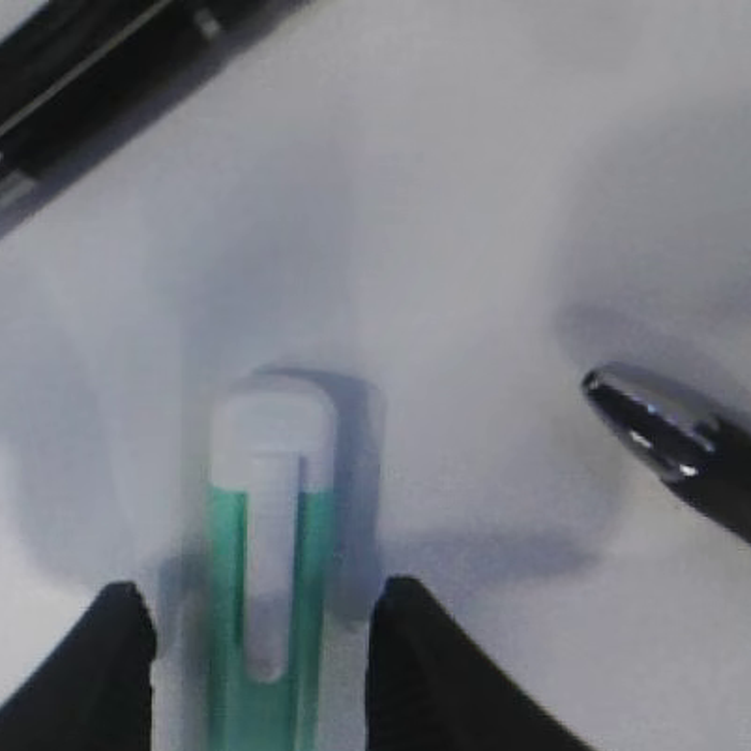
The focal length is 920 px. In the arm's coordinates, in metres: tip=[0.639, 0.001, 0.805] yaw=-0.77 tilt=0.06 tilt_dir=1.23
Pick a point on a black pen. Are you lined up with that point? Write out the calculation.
Black pen: pixel (85, 64)
Where the gripper would land: (253, 606)
Offset right in the image ≈ -0.019 m
Offset up in the image ≈ 0.067 m
Image right, in the arm's axes = (cos(yaw), sin(yaw)) = (cos(-0.77), sin(-0.77)) = (0.718, -0.696)
Image up, in the arm's axes = (-sin(yaw), cos(yaw)) = (0.696, 0.718)
Move = offset right × image right + offset up × image up = -0.019 × (0.718, -0.696) + 0.067 × (0.696, 0.718) = (0.033, 0.061) m
New position = tip + move = (0.639, 0.001) + (0.033, 0.061) = (0.672, 0.062) m
Distance to move = √(0.033² + 0.061²) = 0.069 m
Lined up (within 0.02 m)? 0.069 ≥ 0.02, so no
